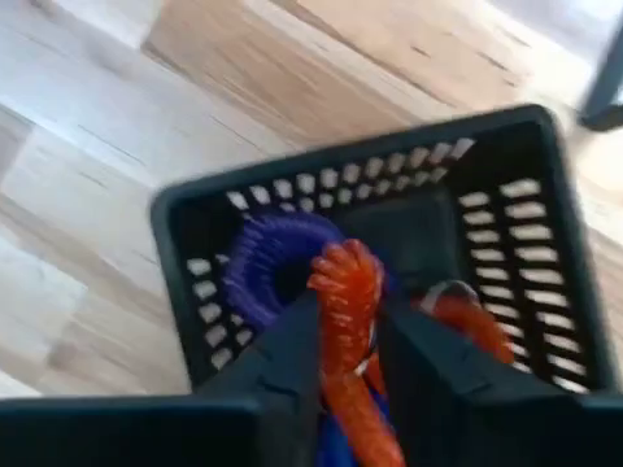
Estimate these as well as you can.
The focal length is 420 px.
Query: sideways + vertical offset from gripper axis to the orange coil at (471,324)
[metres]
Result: Go 0.043 metres to the right and 0.025 metres down.
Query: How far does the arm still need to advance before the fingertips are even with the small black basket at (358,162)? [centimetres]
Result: I'd say 2.1 centimetres.
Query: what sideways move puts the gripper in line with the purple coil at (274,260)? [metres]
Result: Around 0.025 metres to the left.
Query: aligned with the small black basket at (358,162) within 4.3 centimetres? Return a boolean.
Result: True
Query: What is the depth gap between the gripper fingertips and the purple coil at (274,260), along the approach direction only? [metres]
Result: 0.035 metres along the approach axis.
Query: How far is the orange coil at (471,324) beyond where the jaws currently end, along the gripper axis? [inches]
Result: Roughly 1.1 inches ahead of the tips.
